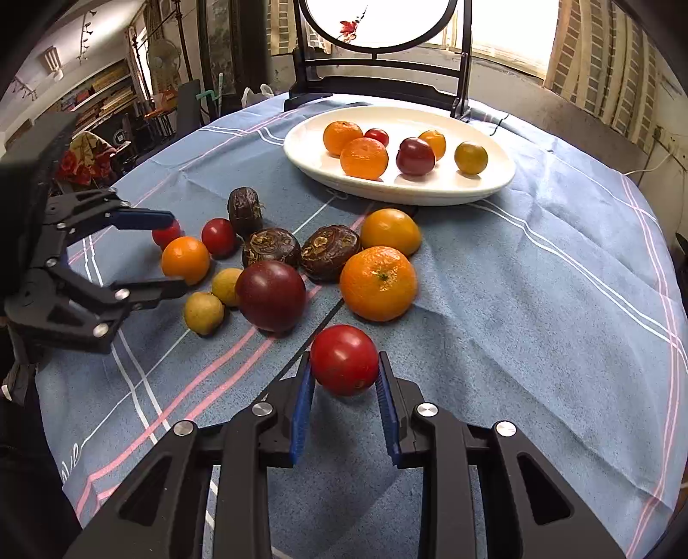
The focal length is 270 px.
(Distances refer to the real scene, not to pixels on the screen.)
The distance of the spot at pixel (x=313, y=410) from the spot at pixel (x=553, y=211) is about 31.0 cm.
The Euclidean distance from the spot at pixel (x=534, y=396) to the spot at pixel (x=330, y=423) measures 11.3 cm.
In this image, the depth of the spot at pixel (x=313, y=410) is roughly 12.4 cm.
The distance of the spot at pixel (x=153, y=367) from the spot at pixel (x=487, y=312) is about 22.2 cm.
